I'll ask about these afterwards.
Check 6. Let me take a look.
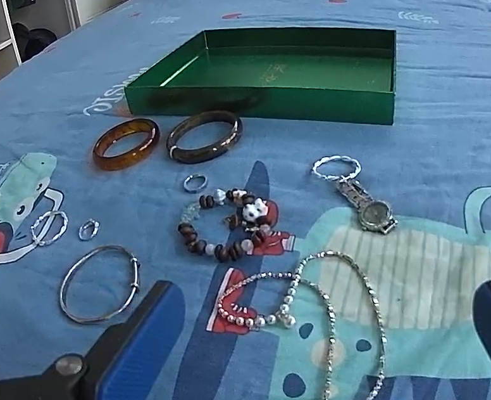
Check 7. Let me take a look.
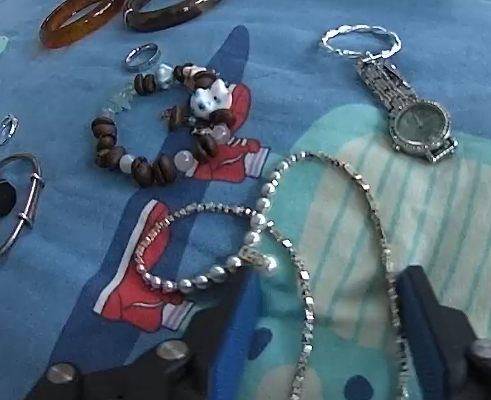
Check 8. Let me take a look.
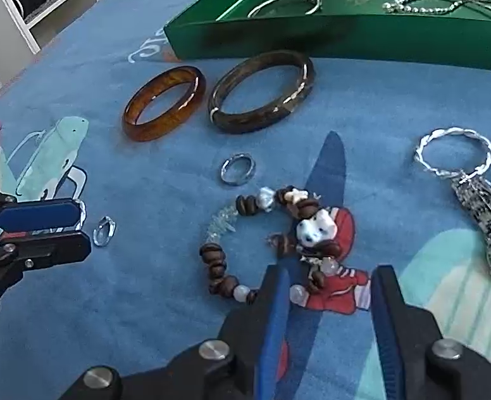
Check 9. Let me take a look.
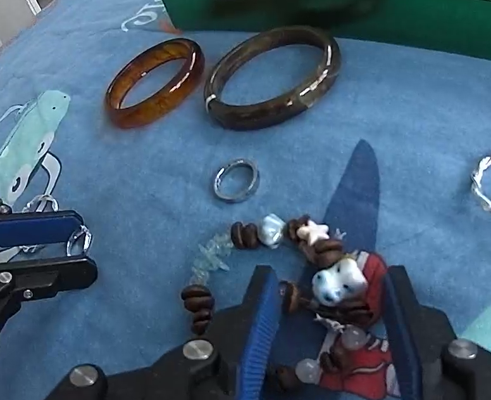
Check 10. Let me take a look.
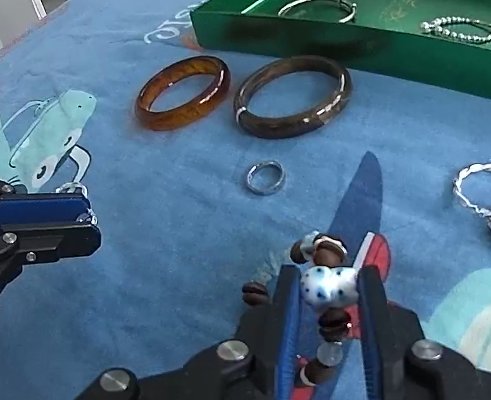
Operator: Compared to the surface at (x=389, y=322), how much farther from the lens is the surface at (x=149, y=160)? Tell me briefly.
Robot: 16.5 cm, approximately.
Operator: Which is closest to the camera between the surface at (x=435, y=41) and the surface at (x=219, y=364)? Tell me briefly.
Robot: Going with the surface at (x=219, y=364).
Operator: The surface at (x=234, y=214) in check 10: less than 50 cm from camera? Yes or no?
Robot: yes
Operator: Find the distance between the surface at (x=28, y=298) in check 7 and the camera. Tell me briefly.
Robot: Its depth is about 13.2 cm.
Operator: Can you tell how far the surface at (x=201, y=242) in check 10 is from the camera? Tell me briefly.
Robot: 19.4 cm, roughly.
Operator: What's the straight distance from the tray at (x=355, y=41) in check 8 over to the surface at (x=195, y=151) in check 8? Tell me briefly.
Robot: It's about 12.6 cm.
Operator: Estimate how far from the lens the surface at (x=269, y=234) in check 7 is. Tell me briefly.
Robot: I'd estimate 12.7 cm.
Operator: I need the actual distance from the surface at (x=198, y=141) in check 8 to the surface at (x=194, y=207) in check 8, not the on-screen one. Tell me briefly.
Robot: Roughly 5.5 cm in a straight line.
